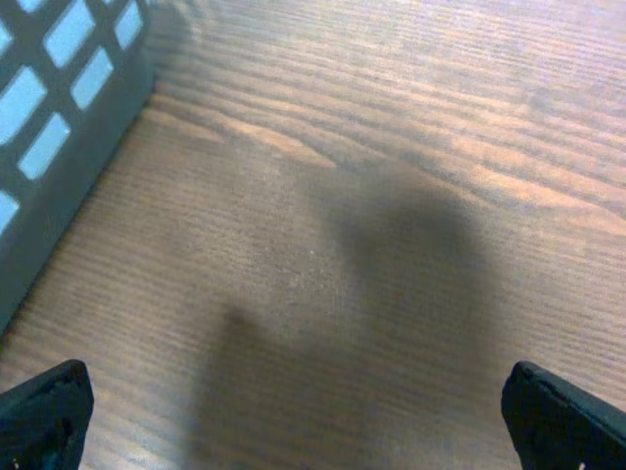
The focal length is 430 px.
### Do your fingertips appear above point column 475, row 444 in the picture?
Yes.

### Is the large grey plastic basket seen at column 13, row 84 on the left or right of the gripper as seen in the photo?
Left, as far as I can tell.

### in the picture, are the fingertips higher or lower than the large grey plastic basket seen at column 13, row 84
In the picture, the fingertips appear lower than the large grey plastic basket seen at column 13, row 84.

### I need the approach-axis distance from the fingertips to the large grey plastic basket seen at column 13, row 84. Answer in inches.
Approximately 2.9 inches.

